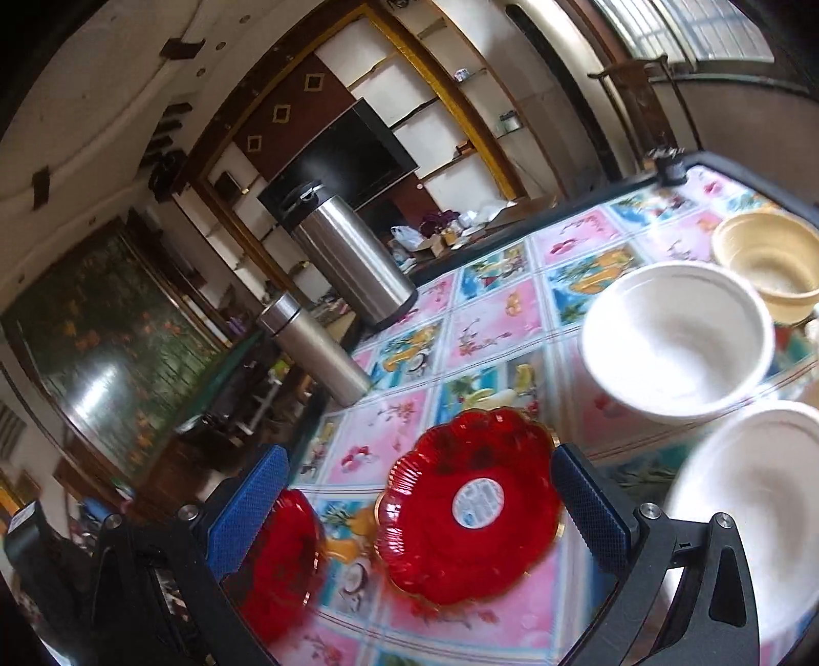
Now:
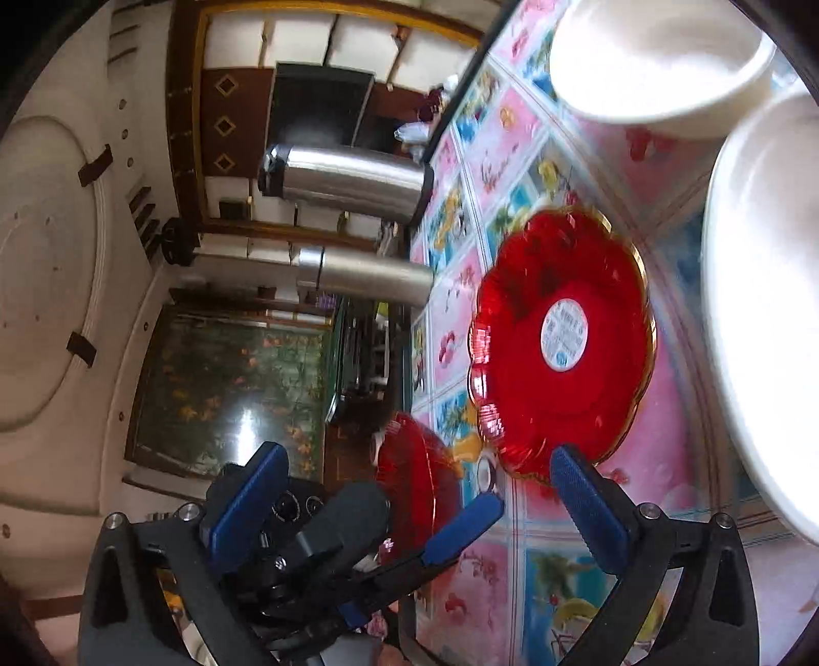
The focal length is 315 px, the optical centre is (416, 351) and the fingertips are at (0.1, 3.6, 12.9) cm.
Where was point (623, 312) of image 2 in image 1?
[536, 509]
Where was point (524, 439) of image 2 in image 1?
[415, 566]
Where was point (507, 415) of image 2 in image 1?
[406, 542]
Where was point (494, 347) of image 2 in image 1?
[417, 487]
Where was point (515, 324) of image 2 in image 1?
[439, 476]
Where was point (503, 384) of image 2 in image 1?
[410, 517]
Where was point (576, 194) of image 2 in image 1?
[538, 405]
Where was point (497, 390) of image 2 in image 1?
[405, 520]
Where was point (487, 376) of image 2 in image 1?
[402, 506]
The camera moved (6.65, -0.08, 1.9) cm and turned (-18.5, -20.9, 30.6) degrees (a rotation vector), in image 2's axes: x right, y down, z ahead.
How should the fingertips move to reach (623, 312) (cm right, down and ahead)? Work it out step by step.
Match in image 1: (536, 509)
Lens distortion: significant, but it mostly cancels in the depth
Corrected for the turn = (536, 509) rotated by (18.5, 20.9, -30.6) degrees = (731, 296)
Parallax in x = 731 - 623 = 108 px
Pixels from centre = 731 - 416 = 315 px
Depth = (focal length · move right - pixels from centre · move ahead) / parallax = (315 · 6.65 - 315 · 1.9) / 108 = (2094.75 - 598.5) / 108 = 1496.25 / 108 = 13.9 cm
Right of the camera ≈ 10.9 cm
Down from the camera ≈ -2.1 cm
Offset = (right, down, depth) - fingertips = (10.9, -2.1, 13.9) - (0.1, 3.6, 12.9) = (10.8, -5.7, 1.0) cm
If I closed now, would that point be between the fingertips? no
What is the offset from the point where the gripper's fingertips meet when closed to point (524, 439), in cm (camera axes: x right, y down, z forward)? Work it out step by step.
Match in image 1: (415, 566)
Lens distortion: too large to triangulate
Depth ≈ 18.9 cm
Right of the camera ≈ 7.0 cm
Down from the camera ≈ 5.6 cm
Offset = (right, down, depth) - fingertips = (7.0, 5.6, 18.9) - (0.1, 3.6, 12.9) = (6.9, 2.0, 6.0) cm
If I closed now, would that point be between the fingertips? no
